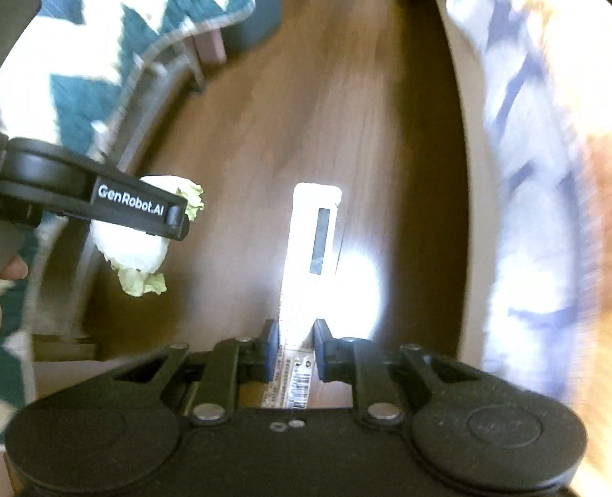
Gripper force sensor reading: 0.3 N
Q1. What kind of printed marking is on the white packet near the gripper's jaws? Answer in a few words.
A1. a black-and-white barcode

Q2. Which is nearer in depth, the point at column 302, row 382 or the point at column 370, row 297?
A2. the point at column 302, row 382

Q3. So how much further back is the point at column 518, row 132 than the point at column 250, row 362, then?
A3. 132 mm

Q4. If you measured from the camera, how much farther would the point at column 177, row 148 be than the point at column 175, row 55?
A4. 154 mm

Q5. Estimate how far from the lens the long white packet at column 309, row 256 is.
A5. 157 mm

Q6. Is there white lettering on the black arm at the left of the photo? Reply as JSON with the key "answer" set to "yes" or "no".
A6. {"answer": "yes"}

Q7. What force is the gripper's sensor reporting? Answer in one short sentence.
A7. The gripper's force sensor reports 0.3 N.

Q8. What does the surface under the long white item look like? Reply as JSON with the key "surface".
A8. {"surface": "brown wood-look surface"}

